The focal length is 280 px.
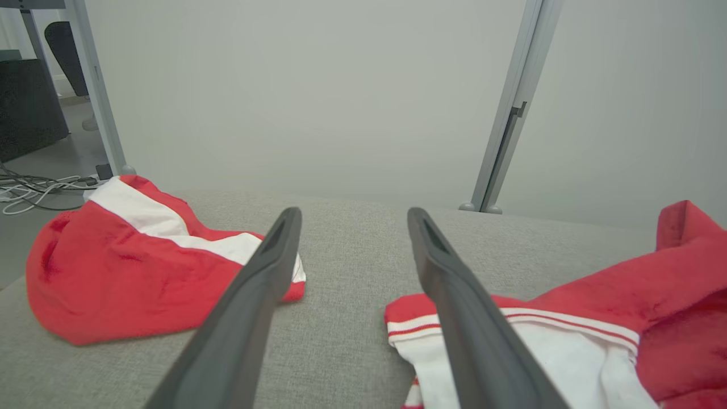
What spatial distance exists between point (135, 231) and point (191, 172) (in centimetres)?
58.9

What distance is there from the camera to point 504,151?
659 millimetres

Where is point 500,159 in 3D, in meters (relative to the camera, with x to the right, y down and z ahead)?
(0.336, -0.092, 0.671)

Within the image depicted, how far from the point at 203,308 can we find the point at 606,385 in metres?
0.277

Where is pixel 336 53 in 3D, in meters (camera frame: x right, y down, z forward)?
(-0.057, -0.312, 0.592)

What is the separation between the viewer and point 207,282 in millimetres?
234

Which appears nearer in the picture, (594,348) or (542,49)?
(594,348)

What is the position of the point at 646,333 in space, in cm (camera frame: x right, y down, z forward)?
(18.9, 9.1, 17.4)

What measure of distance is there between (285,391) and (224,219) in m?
0.245

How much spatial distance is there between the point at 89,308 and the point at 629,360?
37.9 centimetres

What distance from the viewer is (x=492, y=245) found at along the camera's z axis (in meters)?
0.341

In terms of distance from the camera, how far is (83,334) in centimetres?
19.1

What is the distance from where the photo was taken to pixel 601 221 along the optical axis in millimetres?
705

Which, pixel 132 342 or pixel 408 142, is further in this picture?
pixel 408 142

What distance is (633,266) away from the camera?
0.666ft

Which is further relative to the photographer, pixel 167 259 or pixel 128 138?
pixel 128 138

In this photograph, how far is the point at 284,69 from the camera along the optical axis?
24.31 inches

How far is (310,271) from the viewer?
27.7 cm

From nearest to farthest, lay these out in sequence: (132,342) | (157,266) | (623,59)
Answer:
(132,342) < (157,266) < (623,59)

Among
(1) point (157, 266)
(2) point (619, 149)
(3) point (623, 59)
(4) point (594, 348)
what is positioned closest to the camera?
(4) point (594, 348)

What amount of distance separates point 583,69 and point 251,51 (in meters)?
0.709

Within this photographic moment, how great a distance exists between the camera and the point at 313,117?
2.169 feet

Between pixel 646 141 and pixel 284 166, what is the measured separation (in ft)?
2.839
